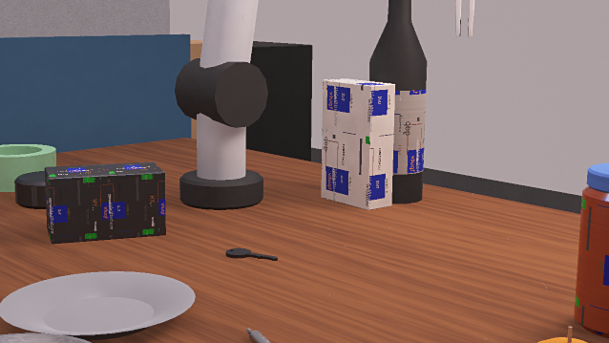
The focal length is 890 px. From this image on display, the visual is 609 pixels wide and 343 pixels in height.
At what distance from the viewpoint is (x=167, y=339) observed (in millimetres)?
698

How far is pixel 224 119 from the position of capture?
1.105 metres

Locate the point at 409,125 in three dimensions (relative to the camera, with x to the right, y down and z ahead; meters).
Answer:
(0.137, -0.060, 1.154)

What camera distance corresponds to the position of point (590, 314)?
27.95 inches

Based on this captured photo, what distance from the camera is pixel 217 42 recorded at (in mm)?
1115

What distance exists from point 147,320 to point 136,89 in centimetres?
95.1

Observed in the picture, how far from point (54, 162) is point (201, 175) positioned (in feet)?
0.831

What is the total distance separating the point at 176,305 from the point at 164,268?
14.5 cm

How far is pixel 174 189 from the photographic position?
124.5 centimetres

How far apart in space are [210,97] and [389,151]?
0.784 ft

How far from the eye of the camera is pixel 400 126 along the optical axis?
115.1cm

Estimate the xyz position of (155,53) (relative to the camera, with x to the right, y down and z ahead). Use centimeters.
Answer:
(-27.5, -21.8, 163.8)

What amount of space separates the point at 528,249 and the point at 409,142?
25.6 centimetres

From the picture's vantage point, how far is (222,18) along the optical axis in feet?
3.648

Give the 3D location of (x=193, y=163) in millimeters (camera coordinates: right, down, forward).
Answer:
(-180, -12, 1442)

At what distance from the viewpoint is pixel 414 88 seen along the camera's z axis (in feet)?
3.762

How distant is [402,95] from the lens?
114.4 centimetres
